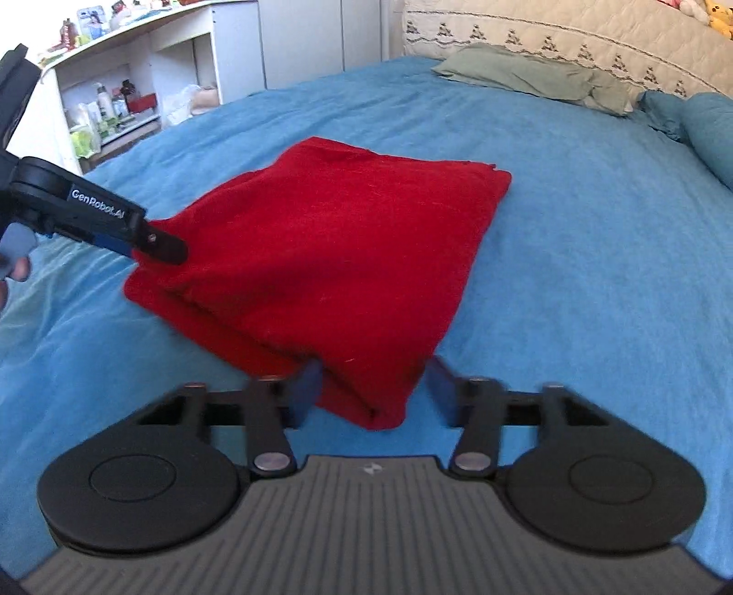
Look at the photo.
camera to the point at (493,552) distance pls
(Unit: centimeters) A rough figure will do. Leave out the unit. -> 4
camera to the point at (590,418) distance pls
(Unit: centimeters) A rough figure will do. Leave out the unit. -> 7
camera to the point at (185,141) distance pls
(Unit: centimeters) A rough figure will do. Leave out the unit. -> 49
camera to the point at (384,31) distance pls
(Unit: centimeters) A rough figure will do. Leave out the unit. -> 135
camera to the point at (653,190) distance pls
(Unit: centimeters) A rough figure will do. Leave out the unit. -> 38
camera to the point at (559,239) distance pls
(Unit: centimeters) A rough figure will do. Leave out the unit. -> 29
